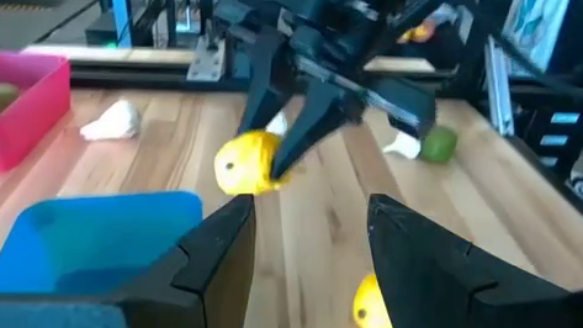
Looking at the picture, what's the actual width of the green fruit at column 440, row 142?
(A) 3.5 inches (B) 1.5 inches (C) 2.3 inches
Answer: B
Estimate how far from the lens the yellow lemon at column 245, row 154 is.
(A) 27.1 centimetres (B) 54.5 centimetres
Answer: A
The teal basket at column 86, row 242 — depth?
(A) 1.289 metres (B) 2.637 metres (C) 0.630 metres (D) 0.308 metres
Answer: D
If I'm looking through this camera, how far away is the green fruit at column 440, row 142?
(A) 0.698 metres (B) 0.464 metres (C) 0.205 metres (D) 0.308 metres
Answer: B
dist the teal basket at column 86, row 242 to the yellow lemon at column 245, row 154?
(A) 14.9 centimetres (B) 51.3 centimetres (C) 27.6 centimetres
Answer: A
